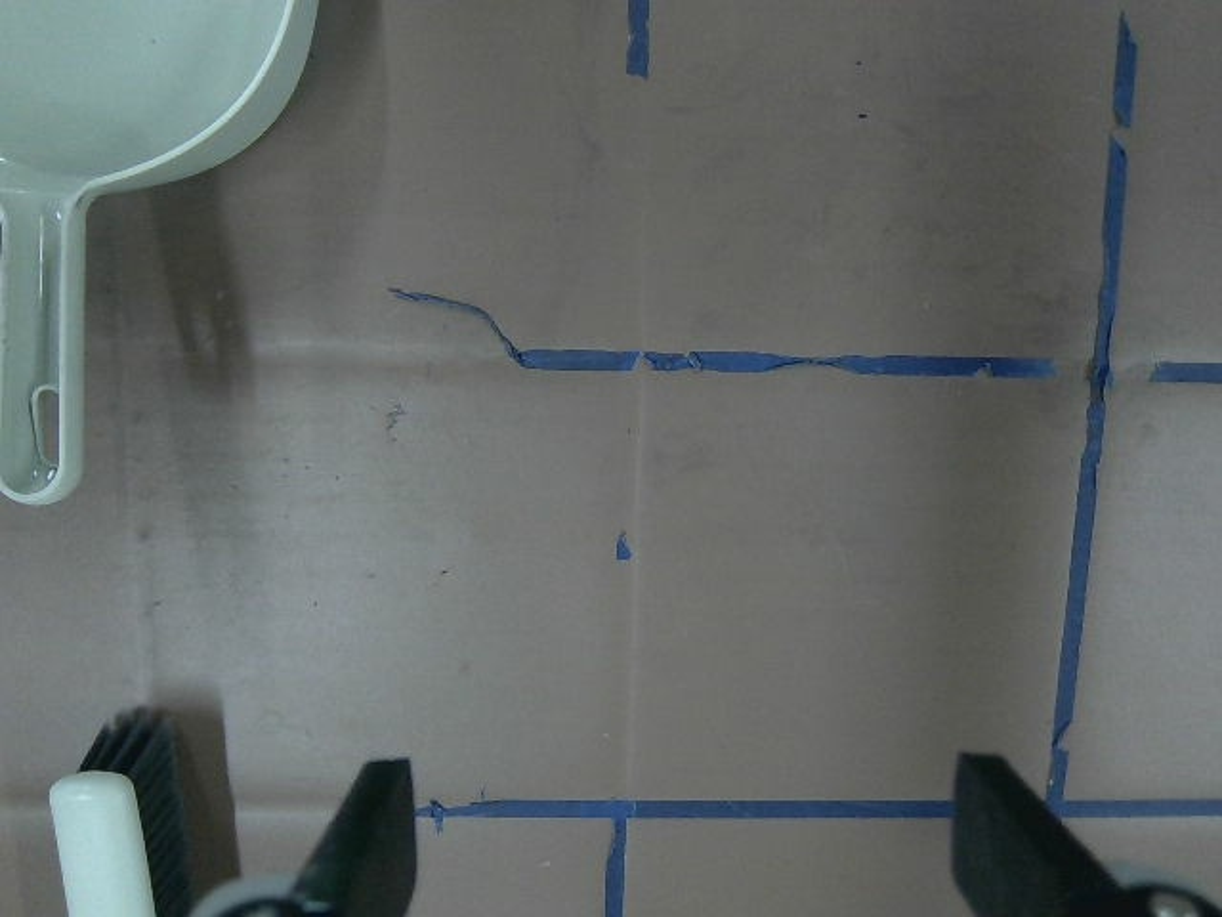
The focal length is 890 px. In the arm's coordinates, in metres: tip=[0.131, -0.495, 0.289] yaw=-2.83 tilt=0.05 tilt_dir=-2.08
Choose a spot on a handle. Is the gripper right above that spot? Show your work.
Handle: pixel (41, 224)
Spot straight below the gripper: (620, 525)
Offset right in the image ~ -0.240 m
Offset up in the image ~ 0.142 m
Image right, in the arm's axes = (cos(yaw), sin(yaw)) = (cos(-2.83), sin(-2.83)) = (-0.952, -0.307)
Image up, in the arm's axes = (-sin(yaw), cos(yaw)) = (0.307, -0.952)
Move = offset right * image right + offset up * image up = -0.240 * (-0.952, -0.307) + 0.142 * (0.307, -0.952) = (0.272, -0.062) m
New position = tip + move = (0.131, -0.495) + (0.272, -0.062) = (0.403, -0.557) m
Distance to move = sqrt(0.272**2 + (-0.062)**2) = 0.279 m
Lined up (within 0.02 m)? 0.279 >= 0.02, so no
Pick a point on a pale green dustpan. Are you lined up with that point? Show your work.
Pale green dustpan: pixel (125, 94)
Spot straight below the gripper: (620, 525)
Offset right in the image ~ -0.230 m
Offset up in the image ~ 0.212 m
Image right, in the arm's axes = (cos(yaw), sin(yaw)) = (cos(-2.83), sin(-2.83)) = (-0.952, -0.307)
Image up, in the arm's axes = (-sin(yaw), cos(yaw)) = (0.307, -0.952)
Move = offset right * image right + offset up * image up = -0.230 * (-0.952, -0.307) + 0.212 * (0.307, -0.952) = (0.284, -0.131) m
New position = tip + move = (0.131, -0.495) + (0.284, -0.131) = (0.415, -0.626) m
Distance to move = sqrt(0.284**2 + (-0.131)**2) = 0.313 m
Lined up (within 0.02 m)? 0.313 >= 0.02, so no
